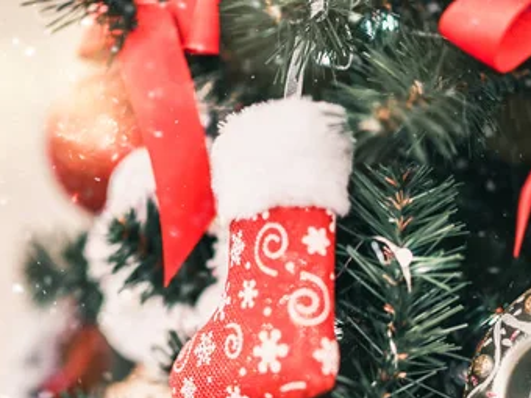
(1) Please estimate how far the red bauble at (x=91, y=136) lies from the pine branch at (x=391, y=292). Give it in centimeters. Roughly is fine.
Solution: 21
(2) Who is nearer to the camera, the red stocking ornament at (x=272, y=267) or the red bauble at (x=91, y=136)?
Solution: red stocking ornament
(3) please estimate depth for the pine branch at (x=391, y=292)
Give it in centimeters. Roughly is fine.
Solution: 45
(4) Where along the depth axis is the white fur trim on stocking at (x=281, y=158), counting from the camera? Give it in centimeters. Roughly is fine.
Solution: 48
(5) Can you tell if the spot at (x=369, y=119) is more than 20 centimetres away from the camera? Reply YES or NO.
Solution: YES
